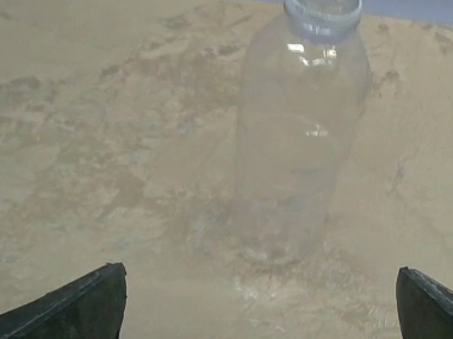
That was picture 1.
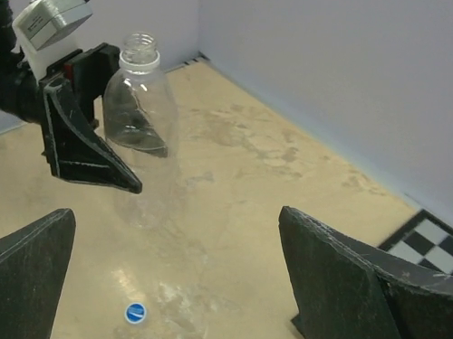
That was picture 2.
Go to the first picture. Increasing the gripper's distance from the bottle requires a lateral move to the left.
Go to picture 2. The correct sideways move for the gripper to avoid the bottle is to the right.
